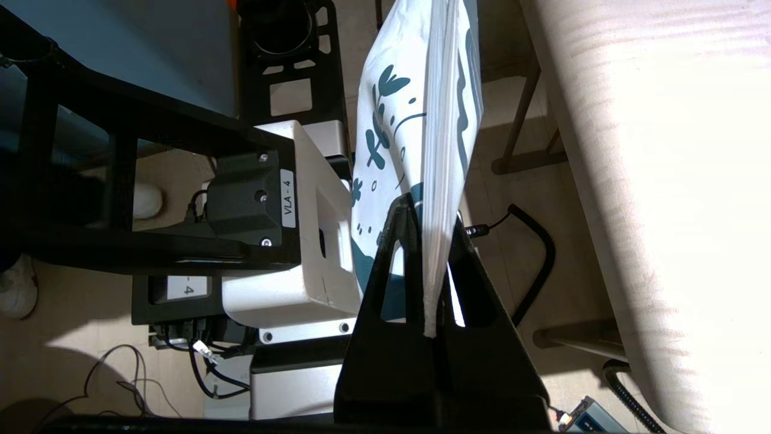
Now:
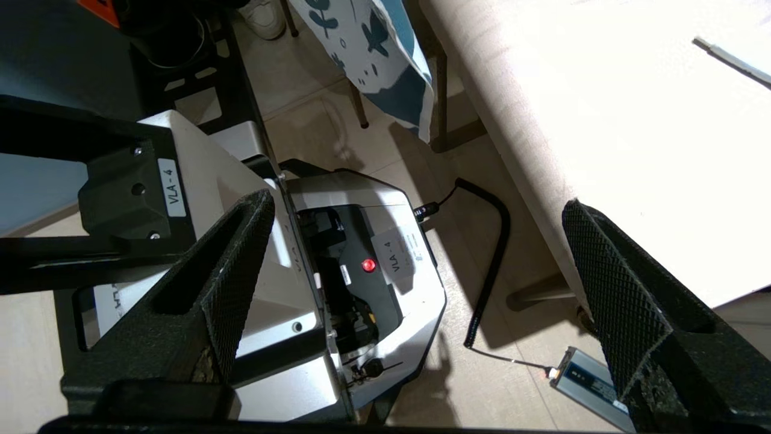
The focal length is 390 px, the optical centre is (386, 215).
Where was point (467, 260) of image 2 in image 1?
[503, 286]
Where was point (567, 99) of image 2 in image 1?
[674, 188]
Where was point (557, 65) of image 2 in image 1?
[671, 152]
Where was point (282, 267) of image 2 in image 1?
[344, 272]
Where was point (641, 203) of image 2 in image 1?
[729, 311]
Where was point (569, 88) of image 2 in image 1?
[678, 178]
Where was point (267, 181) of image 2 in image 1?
[343, 182]
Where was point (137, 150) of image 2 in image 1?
[262, 157]
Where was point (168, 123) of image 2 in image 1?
[292, 134]
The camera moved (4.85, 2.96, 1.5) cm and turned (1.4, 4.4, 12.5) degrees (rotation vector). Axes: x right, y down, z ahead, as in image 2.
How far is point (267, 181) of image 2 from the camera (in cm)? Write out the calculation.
Match in image 1: (343, 182)
Lens distortion: small
Corrected for the turn = (343, 182) rotated by (-1.4, -4.4, -12.5) degrees = (308, 205)
Disparity in x = 308 - 267 = 41 px
Pixels from centre = 308 - 386 = -78 px
Depth = (focal length * move right - pixels from centre * move ahead) / disparity = (390 * 4.85 - (-78) * 1.5) / 41 = (1891.5 - (-117)) / 41 = 2008.5 / 41 = 49.0 cm
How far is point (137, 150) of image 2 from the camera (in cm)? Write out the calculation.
Match in image 1: (262, 157)
Lens distortion: small
Corrected for the turn = (262, 157) rotated by (-1.4, -4.4, -12.5) degrees = (220, 197)
Disparity in x = 220 - 137 = 83 px
Pixels from centre = 220 - 386 = -166 px
Depth = (focal length * move right - pixels from centre * move ahead) / disparity = (390 * 4.85 - (-166) * 1.5) / 83 = (1891.5 - (-249)) / 83 = 2140.5 / 83 = 25.8 cm
